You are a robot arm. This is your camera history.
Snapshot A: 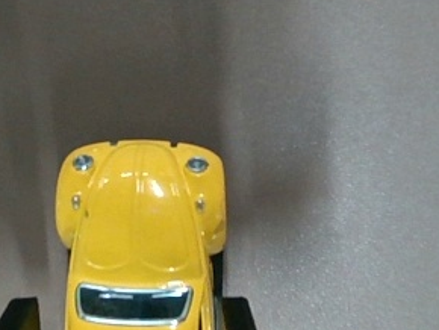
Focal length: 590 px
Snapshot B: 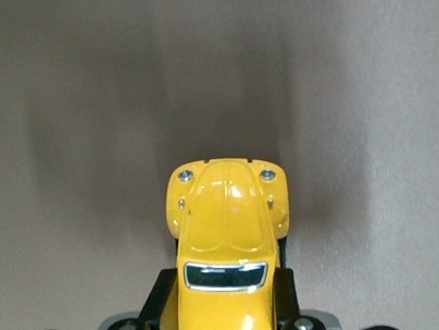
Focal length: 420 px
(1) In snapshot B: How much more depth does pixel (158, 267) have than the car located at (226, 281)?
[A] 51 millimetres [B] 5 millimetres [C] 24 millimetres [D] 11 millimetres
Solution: [A] 51 millimetres
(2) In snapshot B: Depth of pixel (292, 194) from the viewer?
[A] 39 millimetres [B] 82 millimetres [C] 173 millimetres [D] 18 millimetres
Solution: [C] 173 millimetres
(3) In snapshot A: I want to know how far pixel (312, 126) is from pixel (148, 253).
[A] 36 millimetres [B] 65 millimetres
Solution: [B] 65 millimetres
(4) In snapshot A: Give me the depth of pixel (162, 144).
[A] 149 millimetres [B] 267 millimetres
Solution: [A] 149 millimetres
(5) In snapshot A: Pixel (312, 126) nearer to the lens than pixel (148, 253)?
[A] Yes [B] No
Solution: [B] No
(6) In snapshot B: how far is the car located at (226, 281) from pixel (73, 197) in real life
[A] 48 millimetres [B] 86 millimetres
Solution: [B] 86 millimetres
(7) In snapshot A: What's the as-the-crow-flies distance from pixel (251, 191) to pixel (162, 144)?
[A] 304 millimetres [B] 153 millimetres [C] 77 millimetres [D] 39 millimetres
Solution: [D] 39 millimetres
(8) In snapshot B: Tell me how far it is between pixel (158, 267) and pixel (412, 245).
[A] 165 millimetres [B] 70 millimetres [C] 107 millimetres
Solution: [C] 107 millimetres
